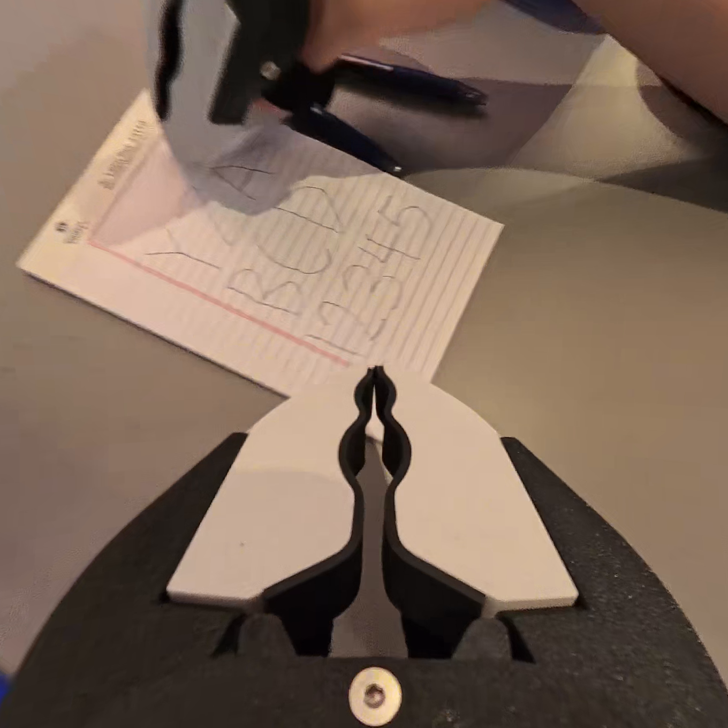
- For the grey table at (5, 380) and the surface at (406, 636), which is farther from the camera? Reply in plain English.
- The grey table at (5, 380) lies farther out.
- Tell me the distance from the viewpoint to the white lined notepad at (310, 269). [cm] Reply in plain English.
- Approximately 22.0 centimeters.
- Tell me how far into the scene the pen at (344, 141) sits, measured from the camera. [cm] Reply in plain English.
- I'd estimate 23.7 centimeters.
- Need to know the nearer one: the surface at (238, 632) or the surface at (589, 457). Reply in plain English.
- Looks like the surface at (238, 632).
